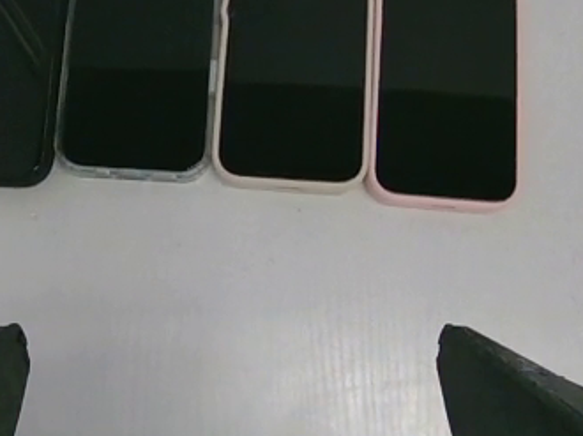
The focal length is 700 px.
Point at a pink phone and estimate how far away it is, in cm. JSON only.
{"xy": [444, 83], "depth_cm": 34.5}
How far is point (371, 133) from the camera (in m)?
0.340
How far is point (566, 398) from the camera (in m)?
0.101
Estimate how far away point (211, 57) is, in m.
0.342
